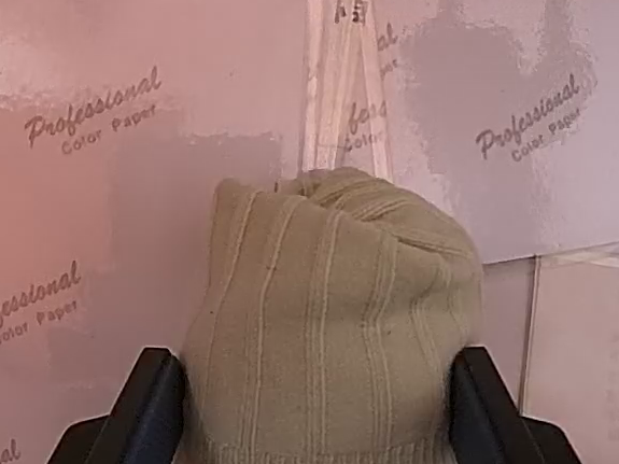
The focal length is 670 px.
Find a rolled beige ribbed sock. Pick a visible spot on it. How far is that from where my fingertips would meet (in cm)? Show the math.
Where the fingertips would meet: pixel (309, 346), depth ≈ 13.1 cm
Rolled beige ribbed sock: pixel (332, 371), depth ≈ 10.7 cm
Ahead = object depth − fingertip depth = 10.7 − 13.1 = -2.4 cm
Right of the fingertips ≈ 0.4 cm
Down from the fingertips ≈ -0.2 cm
Total distance = √(ahead² + right² + down²) = √((-2.4)² + 0.4² + (-0.2)²) = 2.4 cm
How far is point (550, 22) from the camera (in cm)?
15.0
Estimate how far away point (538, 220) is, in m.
0.150
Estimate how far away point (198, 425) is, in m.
0.109
